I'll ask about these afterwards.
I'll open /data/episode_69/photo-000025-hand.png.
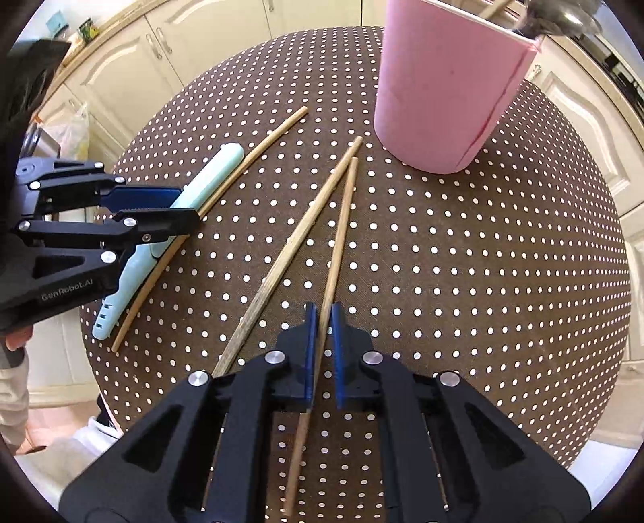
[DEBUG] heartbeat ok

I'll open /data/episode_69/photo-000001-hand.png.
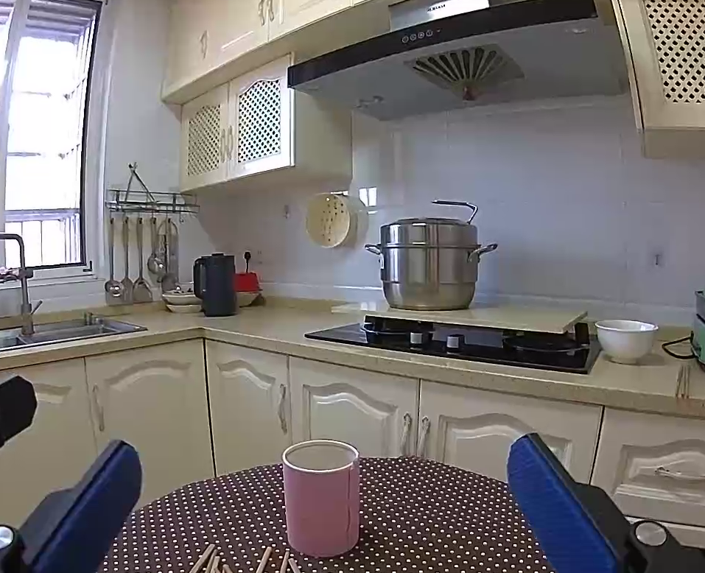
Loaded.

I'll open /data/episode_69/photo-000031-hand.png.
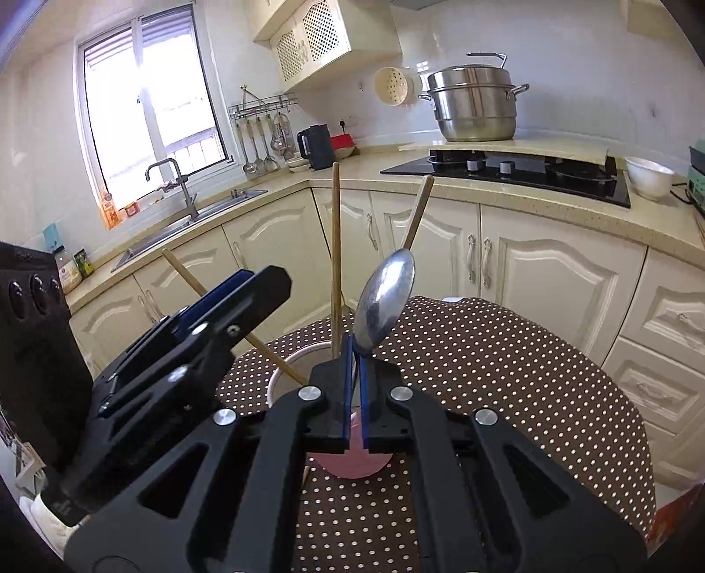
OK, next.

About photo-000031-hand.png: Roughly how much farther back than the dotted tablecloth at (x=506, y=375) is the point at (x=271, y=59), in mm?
The gap is 1077 mm.
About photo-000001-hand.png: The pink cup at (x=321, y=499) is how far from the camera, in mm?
Around 418 mm.
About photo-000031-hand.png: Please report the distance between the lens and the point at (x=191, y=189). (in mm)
That's 1353 mm.
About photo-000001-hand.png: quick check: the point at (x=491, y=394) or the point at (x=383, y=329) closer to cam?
the point at (x=491, y=394)
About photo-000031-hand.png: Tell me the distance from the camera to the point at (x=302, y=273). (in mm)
About 1290 mm.
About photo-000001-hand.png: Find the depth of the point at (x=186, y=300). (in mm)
1779 mm or so.
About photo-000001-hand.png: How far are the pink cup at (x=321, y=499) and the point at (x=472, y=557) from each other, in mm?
Straight line: 183 mm.
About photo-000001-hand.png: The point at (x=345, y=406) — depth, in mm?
Roughly 1126 mm.
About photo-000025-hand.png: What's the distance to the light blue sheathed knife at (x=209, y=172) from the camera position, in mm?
About 151 mm from the camera.
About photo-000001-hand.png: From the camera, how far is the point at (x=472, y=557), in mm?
About 421 mm.
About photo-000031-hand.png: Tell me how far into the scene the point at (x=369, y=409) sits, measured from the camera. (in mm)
The point at (x=369, y=409) sits about 80 mm away.
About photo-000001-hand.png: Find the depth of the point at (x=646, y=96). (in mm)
It's about 854 mm away.
